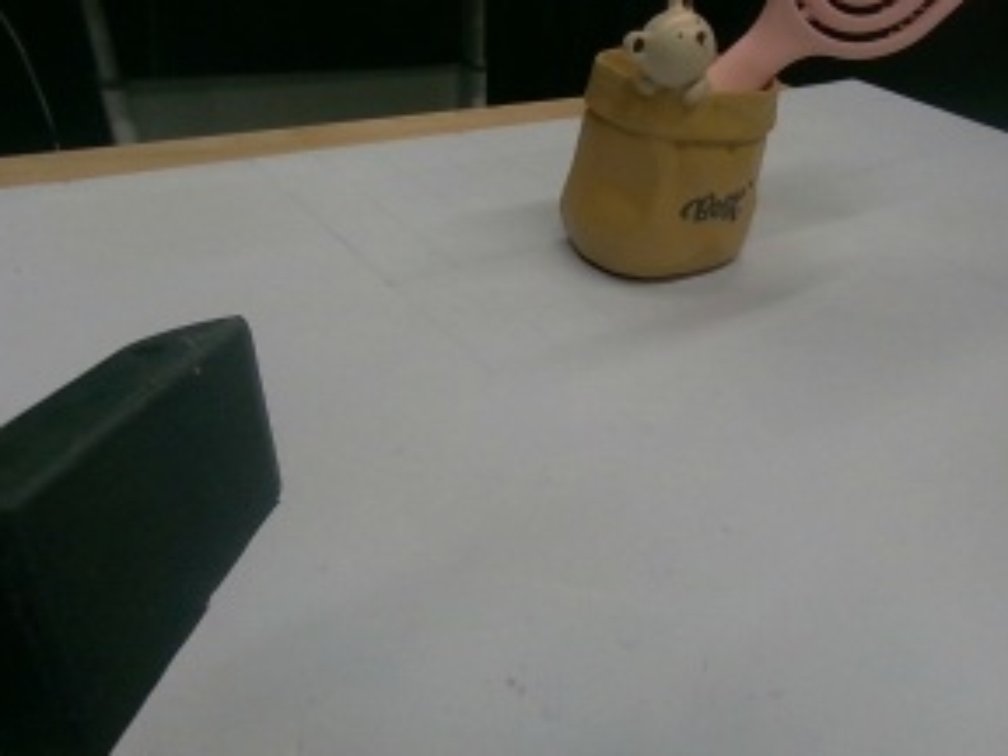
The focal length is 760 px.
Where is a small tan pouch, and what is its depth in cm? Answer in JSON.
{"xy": [666, 166], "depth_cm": 29.0}
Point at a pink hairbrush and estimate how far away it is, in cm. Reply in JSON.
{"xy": [838, 15], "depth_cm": 28.8}
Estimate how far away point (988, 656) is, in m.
0.181
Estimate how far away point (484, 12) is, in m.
1.749
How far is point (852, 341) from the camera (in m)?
0.298
